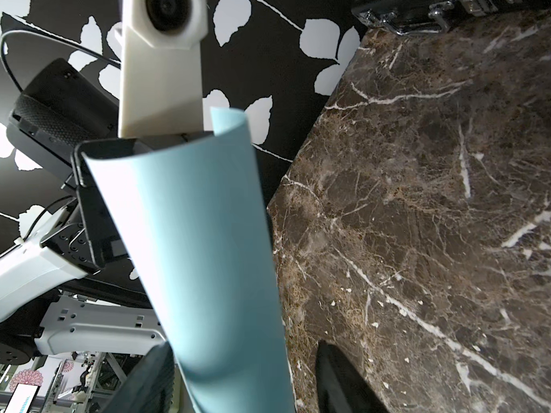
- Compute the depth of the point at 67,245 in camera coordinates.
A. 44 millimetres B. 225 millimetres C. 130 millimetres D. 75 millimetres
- B
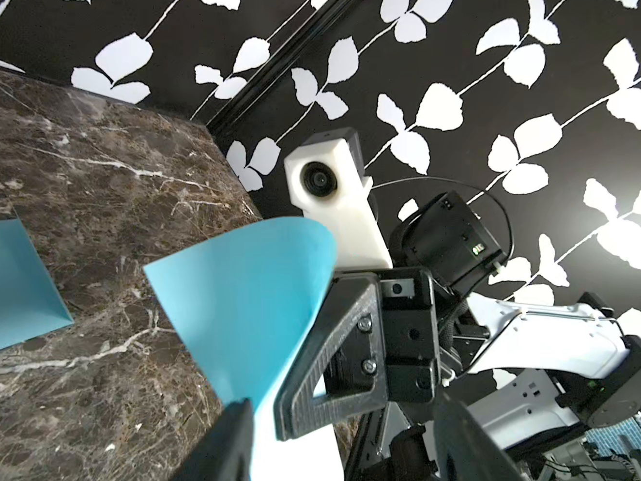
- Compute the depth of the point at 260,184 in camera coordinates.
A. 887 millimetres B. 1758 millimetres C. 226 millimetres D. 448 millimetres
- A
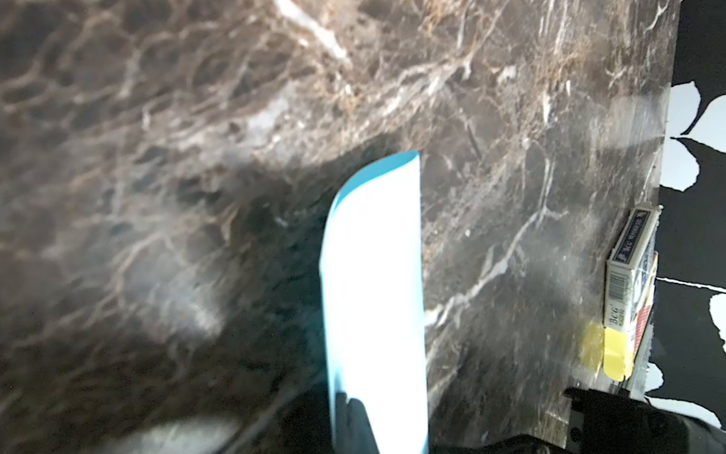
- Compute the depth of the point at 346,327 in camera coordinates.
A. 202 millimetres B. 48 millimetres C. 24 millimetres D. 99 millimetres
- D
